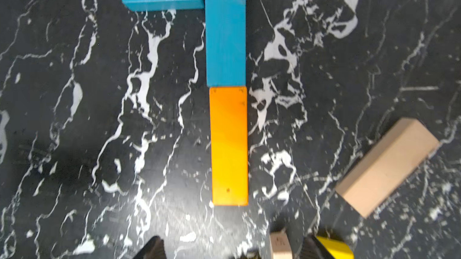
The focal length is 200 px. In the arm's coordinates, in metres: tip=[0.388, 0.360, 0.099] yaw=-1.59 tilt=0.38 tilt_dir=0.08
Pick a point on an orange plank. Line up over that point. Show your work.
Orange plank: at (229, 131)
Going straight down, the gripper lands at: (238, 191)
Gap right in the image ≈ -0.008 m
Gap up in the image ≈ 0.044 m
Image right, in the arm's axes = (cos(yaw), sin(yaw)) = (cos(-1.59), sin(-1.59)) = (-0.019, -1.000)
Image up, in the arm's axes = (-sin(yaw), cos(yaw)) = (1.000, -0.019)
Move = gap right × image right + gap up × image up = -0.008 × (-0.019, -1.000) + 0.044 × (1.000, -0.019) = (0.044, 0.007) m
New position = tip + move = (0.388, 0.360) + (0.044, 0.007) = (0.432, 0.367) m
Distance to move = √(0.044² + 0.007²) = 0.045 m
Lined up already (within 0.02 m)? 0.045 ≥ 0.02, so no
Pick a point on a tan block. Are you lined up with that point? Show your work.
Tan block: at (408, 143)
Going straight down, the gripper lands at: (238, 191)
Gap right in the image ≈ 0.125 m
Gap up in the image ≈ 0.038 m
Image right, in the arm's axes = (cos(yaw), sin(yaw)) = (cos(-1.59), sin(-1.59)) = (-0.019, -1.000)
Image up, in the arm's axes = (-sin(yaw), cos(yaw)) = (1.000, -0.019)
Move = gap right × image right + gap up × image up = 0.125 × (-0.019, -1.000) + 0.038 × (1.000, -0.019) = (0.036, -0.126) m
New position = tip + move = (0.388, 0.360) + (0.036, -0.126) = (0.424, 0.234) m
Distance to move = √(0.036² + (-0.126)²) = 0.131 m
Lined up (within 0.02 m)? 0.131 ≥ 0.02, so no
